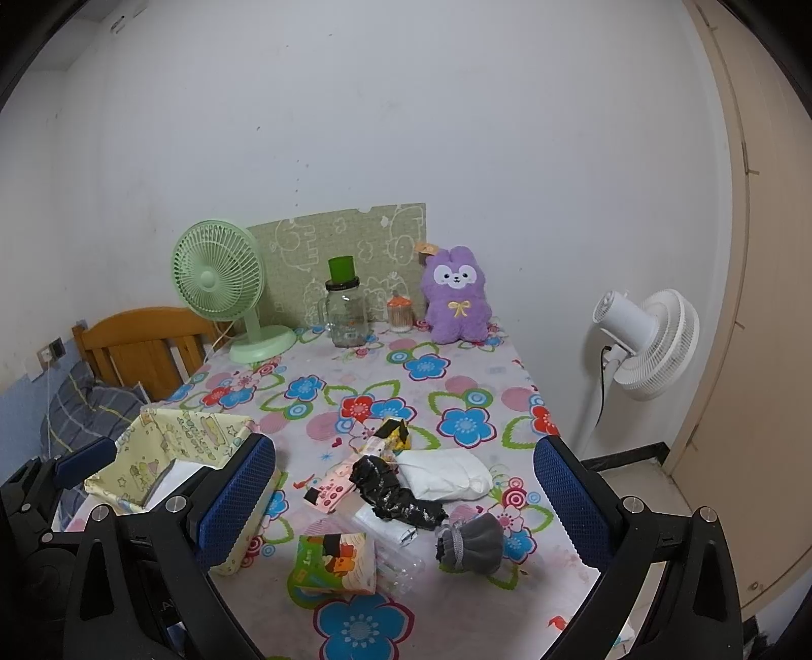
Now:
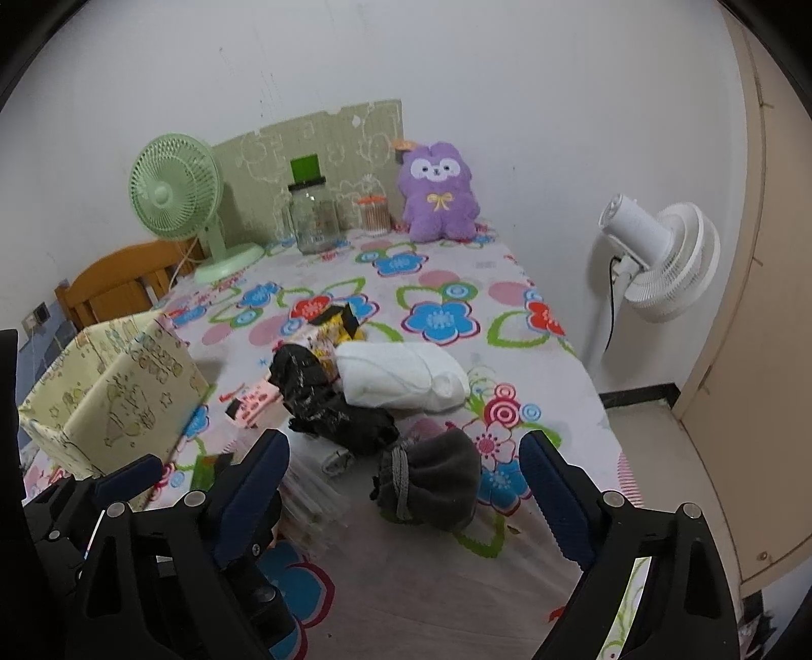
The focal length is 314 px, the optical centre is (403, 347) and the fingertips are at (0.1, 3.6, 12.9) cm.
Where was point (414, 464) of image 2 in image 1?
[464, 537]
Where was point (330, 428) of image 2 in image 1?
[404, 515]
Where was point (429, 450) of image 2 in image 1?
[472, 528]
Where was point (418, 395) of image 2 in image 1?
[461, 491]
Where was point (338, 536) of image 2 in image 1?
[411, 583]
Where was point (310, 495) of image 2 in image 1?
[393, 558]
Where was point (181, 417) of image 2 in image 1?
[265, 501]
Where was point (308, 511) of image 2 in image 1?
[393, 569]
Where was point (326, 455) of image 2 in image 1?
[400, 532]
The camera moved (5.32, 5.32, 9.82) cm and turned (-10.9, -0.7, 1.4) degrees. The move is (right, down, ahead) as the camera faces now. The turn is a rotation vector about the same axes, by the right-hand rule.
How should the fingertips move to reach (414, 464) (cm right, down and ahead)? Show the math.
Match in image 1: (464, 537)
Lens distortion: too large to triangulate
Depth by eye ≈ 15.5 cm
Right of the camera ≈ 0.6 cm
Down from the camera ≈ 6.1 cm
Offset = (right, down, depth) − fingertips = (0.6, 6.1, 15.5) − (0.1, 3.6, 12.9) = (0.5, 2.5, 2.6) cm
Between the fingers? no
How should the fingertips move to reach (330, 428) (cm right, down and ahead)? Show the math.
Match in image 1: (404, 515)
Lens distortion: significant, but it mostly cancels in the depth
Corrected for the turn = (404, 515) rotated by (10.9, 0.7, -1.4) degrees = (411, 444)
Parallax in x = 411 − 330 = 81 px
Pixels from centre = 411 − 403 = 8 px
Depth = (focal length × move right − pixels from centre × move ahead) / parallax = (314 × 5.32 − 8 × 9.82) / 81 = (1670.48 − 78.56) / 81 = 1591.92 / 81 = 19.7 cm
Right of the camera ≈ -4.8 cm
Down from the camera ≈ 5.3 cm
Offset = (right, down, depth) − fingertips = (-4.8, 5.3, 19.7) − (0.1, 3.6, 12.9) = (-4.9, 1.7, 6.8) cm
Between the fingers? no
